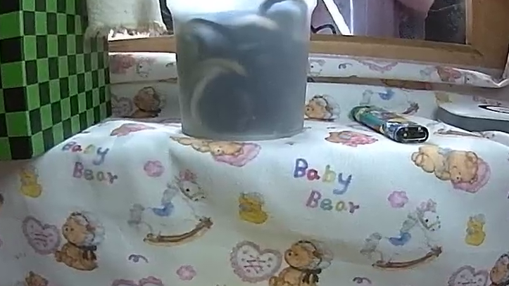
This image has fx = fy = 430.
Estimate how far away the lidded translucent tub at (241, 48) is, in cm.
24.2
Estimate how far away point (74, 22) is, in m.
0.243
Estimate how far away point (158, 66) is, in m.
0.318
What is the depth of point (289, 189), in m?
0.221
